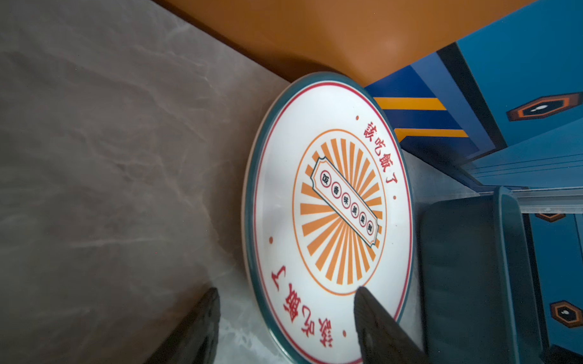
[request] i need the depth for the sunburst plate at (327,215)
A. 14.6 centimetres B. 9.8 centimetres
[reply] A
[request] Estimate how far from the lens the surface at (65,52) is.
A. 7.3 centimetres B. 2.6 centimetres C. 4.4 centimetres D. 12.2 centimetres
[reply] A
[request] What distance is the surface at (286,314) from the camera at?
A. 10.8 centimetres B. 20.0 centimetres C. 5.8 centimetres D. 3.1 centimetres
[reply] A
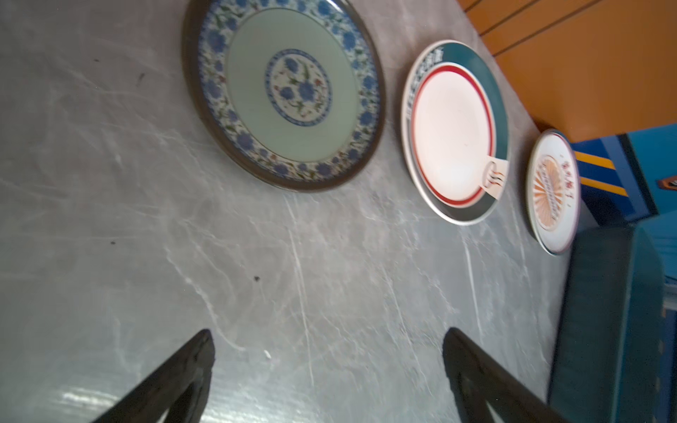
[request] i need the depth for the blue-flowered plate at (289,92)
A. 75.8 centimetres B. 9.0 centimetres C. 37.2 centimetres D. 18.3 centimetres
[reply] D
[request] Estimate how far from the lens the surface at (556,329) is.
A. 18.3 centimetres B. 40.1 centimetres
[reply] B
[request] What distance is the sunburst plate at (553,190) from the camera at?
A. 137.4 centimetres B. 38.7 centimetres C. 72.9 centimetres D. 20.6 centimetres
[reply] B
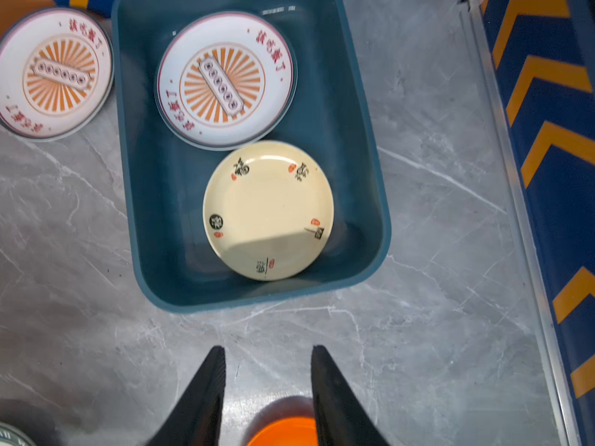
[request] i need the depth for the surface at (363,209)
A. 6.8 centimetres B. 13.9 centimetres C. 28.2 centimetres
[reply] C
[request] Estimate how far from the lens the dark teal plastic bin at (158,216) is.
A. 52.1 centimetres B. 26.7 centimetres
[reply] B
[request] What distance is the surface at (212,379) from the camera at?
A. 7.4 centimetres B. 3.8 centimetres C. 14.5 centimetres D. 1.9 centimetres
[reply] A
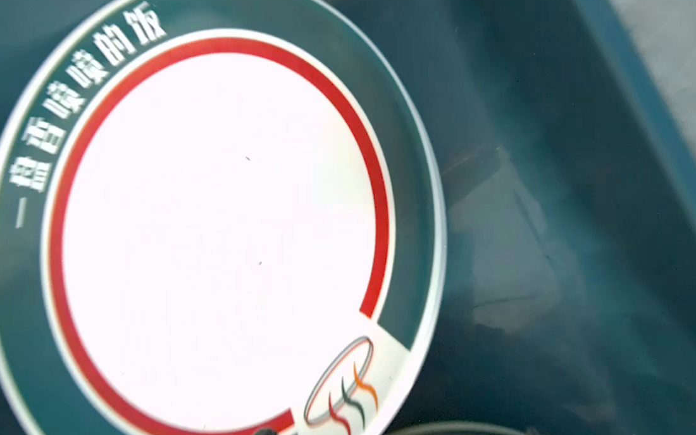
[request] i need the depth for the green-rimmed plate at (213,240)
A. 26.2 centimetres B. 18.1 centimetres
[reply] B
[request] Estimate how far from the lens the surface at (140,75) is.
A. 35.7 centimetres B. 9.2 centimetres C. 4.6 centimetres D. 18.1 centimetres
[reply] D
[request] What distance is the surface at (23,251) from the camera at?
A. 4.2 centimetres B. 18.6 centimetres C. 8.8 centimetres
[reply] B
